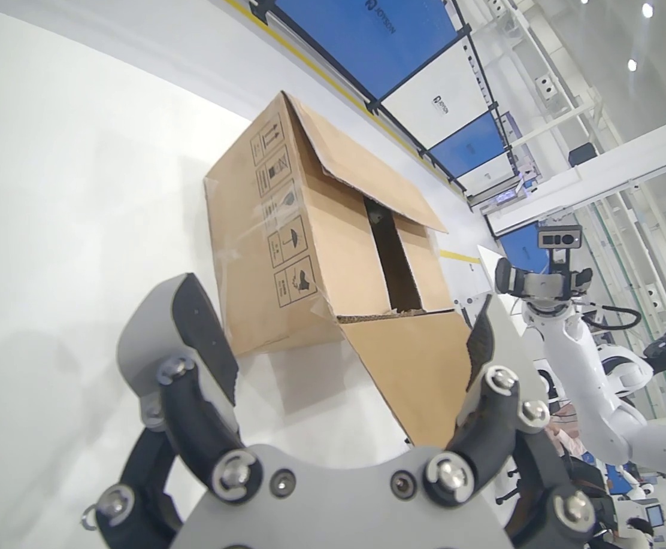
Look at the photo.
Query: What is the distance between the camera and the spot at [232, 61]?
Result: ~1.58 meters
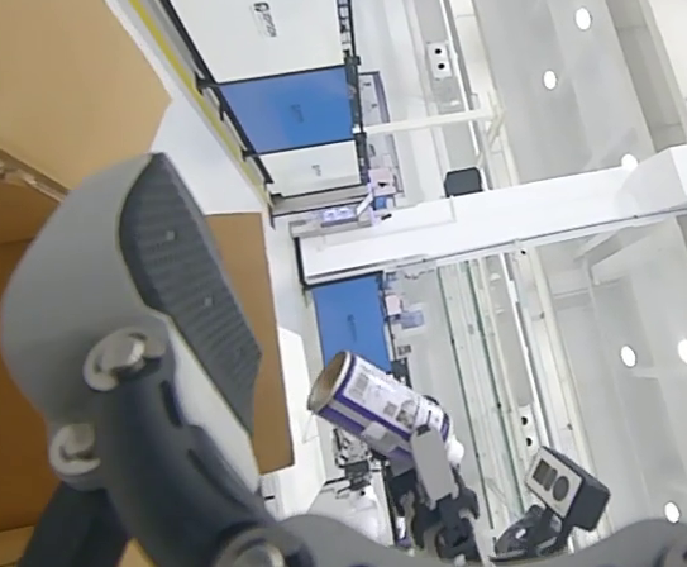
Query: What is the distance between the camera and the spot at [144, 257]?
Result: ~0.10 meters
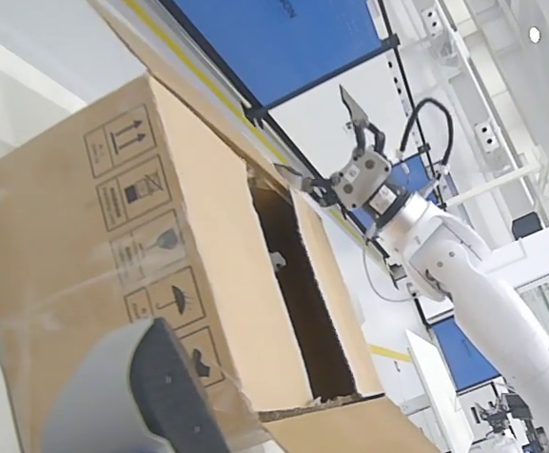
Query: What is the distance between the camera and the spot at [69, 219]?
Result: ~0.35 meters
